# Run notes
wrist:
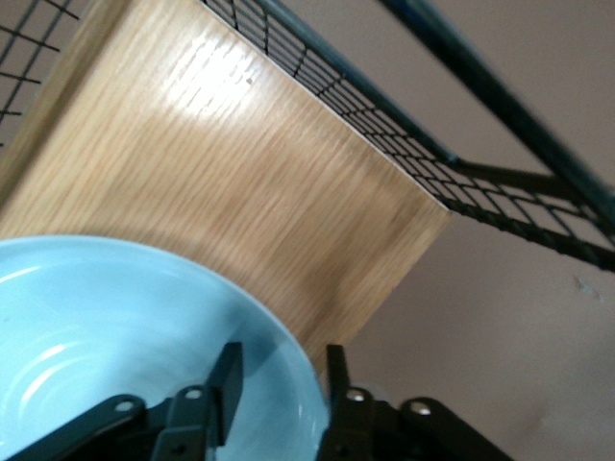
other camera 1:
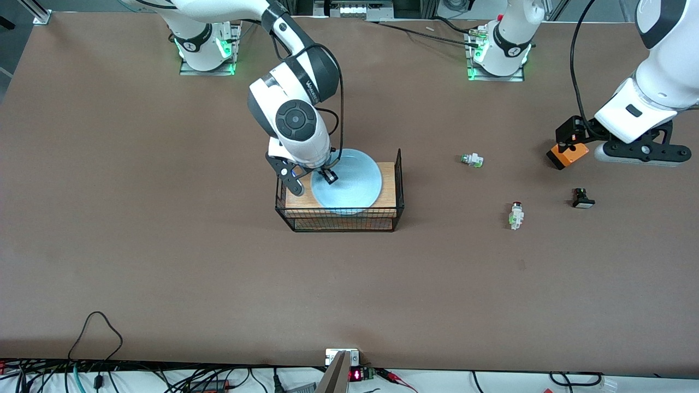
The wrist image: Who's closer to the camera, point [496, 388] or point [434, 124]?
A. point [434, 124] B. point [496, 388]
A.
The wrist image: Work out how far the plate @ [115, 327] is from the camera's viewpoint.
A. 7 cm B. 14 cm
B.
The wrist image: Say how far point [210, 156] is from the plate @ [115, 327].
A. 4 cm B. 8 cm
B.
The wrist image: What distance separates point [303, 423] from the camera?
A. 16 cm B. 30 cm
A.
